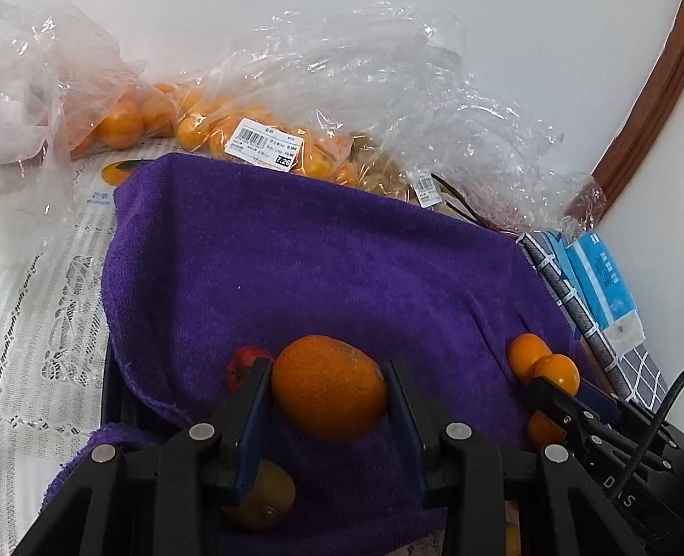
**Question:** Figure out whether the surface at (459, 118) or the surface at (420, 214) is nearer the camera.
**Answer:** The closer one is the surface at (420, 214).

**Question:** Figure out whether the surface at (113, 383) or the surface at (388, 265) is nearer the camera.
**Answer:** The closer one is the surface at (113, 383).

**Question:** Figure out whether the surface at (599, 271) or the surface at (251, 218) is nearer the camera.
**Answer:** The closer one is the surface at (251, 218).

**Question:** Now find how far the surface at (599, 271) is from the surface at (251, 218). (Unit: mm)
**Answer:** Close to 417 mm.

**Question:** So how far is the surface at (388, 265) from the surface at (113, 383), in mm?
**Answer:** Somewhere around 198 mm.

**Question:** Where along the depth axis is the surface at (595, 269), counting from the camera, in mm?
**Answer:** About 350 mm from the camera.

